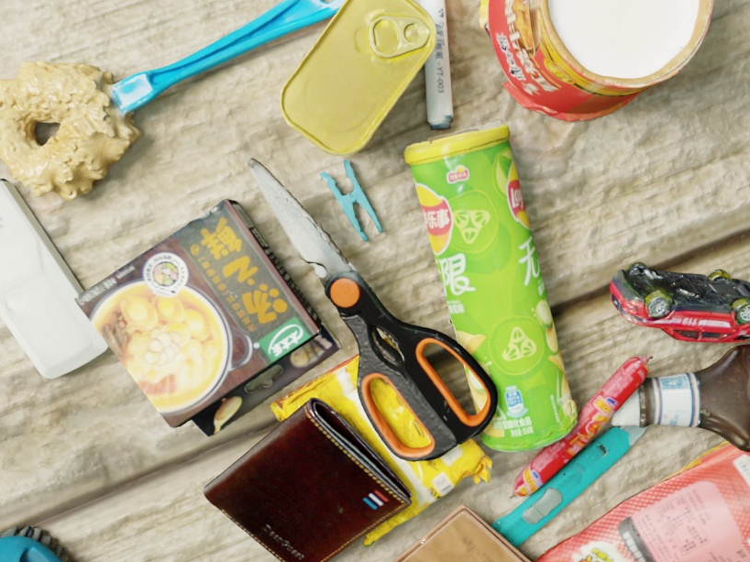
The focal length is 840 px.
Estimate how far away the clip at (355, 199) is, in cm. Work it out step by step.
Edges: (343, 161), (380, 232)
Physical size parallel to the image plane ≈ 5.4 cm
Apparent size = √((380 - 343)² + (232 - 161)²) = 80 px
Distance from the camera = focal length × physical size / apparent size = 840 × 5.4 / 80 = 56.7 cm
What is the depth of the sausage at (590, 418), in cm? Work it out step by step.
Edges: (649, 357), (517, 496)
Physical size parallel to the image plane ≈ 13.8 cm
Apparent size = √((649 - 517)² + (496 - 357)²) = 192 px
Distance from the camera = focal length × physical size / apparent size = 840 × 13.8 / 192 = 60.4 cm
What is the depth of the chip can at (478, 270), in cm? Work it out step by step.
Edges: (453, 134), (530, 449)
Physical size parallel to the image plane ≈ 22.0 cm
Apparent size = √((530 - 453)² + (449 - 134)²) = 324 px
Distance from the camera = focal length × physical size / apparent size = 840 × 22.0 / 324 = 57.0 cm
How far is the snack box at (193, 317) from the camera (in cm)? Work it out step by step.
Edges: (149, 248), (258, 405)
Physical size parallel to the image plane ≈ 12.5 cm
Apparent size = √((258 - 149)² + (405 - 248)²) = 191 px
Distance from the camera = focal length × physical size / apparent size = 840 × 12.5 / 191 = 55.0 cm
